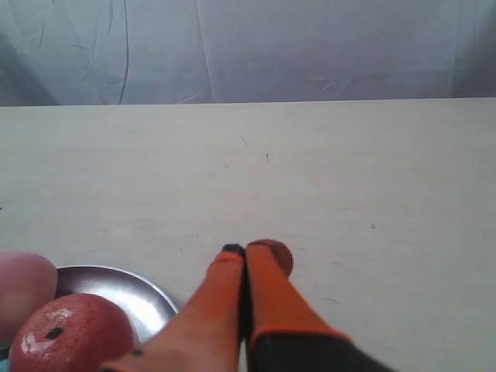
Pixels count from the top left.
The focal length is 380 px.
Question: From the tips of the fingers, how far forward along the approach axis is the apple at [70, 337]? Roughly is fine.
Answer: approx. 9 centimetres

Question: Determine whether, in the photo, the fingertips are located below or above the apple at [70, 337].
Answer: above

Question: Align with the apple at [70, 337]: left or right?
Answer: left

